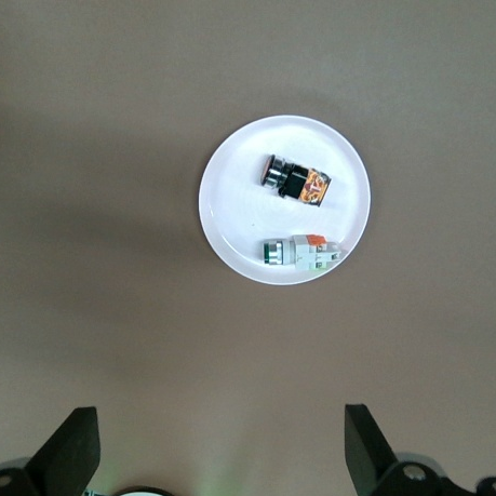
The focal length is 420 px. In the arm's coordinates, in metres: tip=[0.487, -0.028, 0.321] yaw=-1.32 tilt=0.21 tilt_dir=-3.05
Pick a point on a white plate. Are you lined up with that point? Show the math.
White plate: pixel (242, 213)
Spot straight below the gripper: (245, 222)
Gap right in the picture ≈ -0.004 m
Gap up in the picture ≈ 0.010 m
Picture right, in the arm's axes = (cos(yaw), sin(yaw)) = (cos(-1.32), sin(-1.32)) = (0.248, -0.969)
Picture up, in the arm's axes = (-sin(yaw), cos(yaw)) = (0.969, 0.248)
Move = gap right × picture right + gap up × picture up = -0.004 × (0.248, -0.969) + 0.010 × (0.969, 0.248) = (0.009, 0.006) m
Target = tip + move = (0.487, -0.028) + (0.009, 0.006) = (0.496, -0.022) m
Length of the move = √(0.009² + 0.006²) = 0.011 m
Lined up (within 0.02 m)? 0.011 < 0.02, so yes
